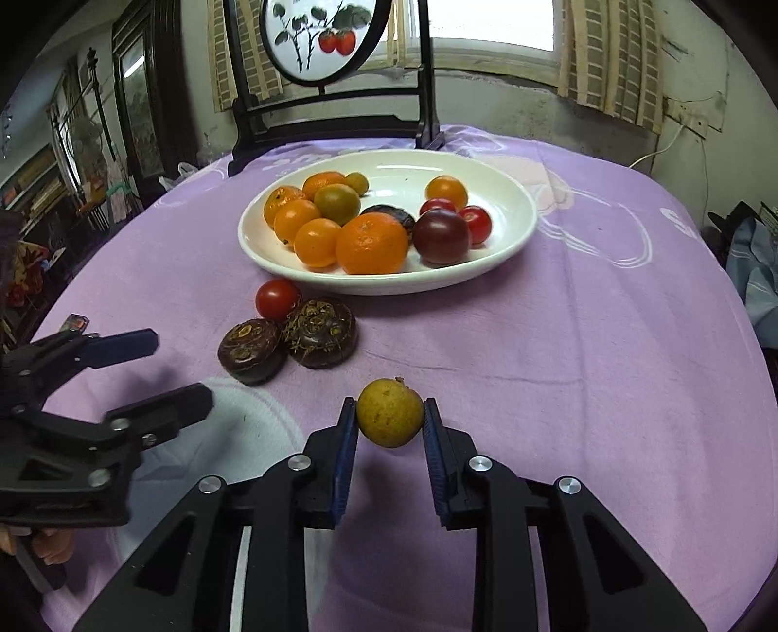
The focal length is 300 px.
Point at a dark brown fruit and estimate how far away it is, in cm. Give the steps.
Position in the image: (320, 334)
Edges: (287, 346), (355, 320)
Size in the image = sqrt((355 - 287)^2 + (346 - 320)^2) = 73 px
Actual size ≈ 4.0 cm
Depth = focal length * actual size / size in the image = 300 * 4.0 / 73 = 16.4 cm
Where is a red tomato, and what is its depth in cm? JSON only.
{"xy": [479, 222], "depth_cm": 20.0}
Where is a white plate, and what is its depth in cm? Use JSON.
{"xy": [398, 174], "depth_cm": 31.4}
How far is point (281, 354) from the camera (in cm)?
15.9
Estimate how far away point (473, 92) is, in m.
0.717
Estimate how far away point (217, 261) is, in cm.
24.4
